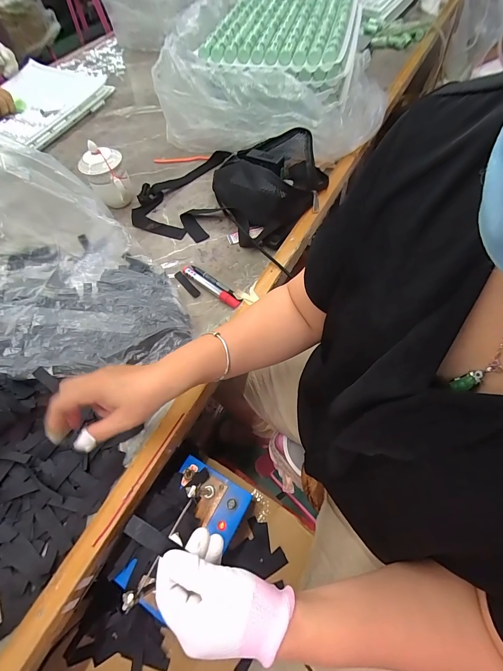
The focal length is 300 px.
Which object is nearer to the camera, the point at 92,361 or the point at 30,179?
the point at 92,361

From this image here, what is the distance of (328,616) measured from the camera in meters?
0.263

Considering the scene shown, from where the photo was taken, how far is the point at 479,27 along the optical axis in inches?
53.20

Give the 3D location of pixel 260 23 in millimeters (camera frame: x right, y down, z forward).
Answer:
(20, -737, 718)

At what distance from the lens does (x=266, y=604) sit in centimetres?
25.5

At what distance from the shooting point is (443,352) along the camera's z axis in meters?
0.206

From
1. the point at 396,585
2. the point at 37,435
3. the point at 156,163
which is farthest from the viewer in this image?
the point at 156,163

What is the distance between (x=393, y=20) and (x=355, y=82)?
591 millimetres

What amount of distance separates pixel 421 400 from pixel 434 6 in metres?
1.711

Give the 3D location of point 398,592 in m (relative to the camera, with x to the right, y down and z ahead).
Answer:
(0.136, 0.238, 0.282)

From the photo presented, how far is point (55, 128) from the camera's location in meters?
0.840

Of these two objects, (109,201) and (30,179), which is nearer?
(30,179)

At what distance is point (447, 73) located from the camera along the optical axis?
140.3 centimetres

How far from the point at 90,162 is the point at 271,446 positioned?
69.2 cm

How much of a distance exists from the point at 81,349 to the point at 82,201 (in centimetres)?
29.8

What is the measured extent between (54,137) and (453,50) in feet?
5.491

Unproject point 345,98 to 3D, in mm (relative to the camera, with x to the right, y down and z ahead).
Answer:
(242, -610, 783)

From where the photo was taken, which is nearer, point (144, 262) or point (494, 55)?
point (144, 262)

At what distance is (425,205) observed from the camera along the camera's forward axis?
8.13 inches

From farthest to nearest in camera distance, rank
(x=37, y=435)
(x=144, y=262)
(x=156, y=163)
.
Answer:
1. (x=156, y=163)
2. (x=144, y=262)
3. (x=37, y=435)

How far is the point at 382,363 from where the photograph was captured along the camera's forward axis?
243 mm

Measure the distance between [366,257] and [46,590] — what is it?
0.471 meters

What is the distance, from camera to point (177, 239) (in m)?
0.622
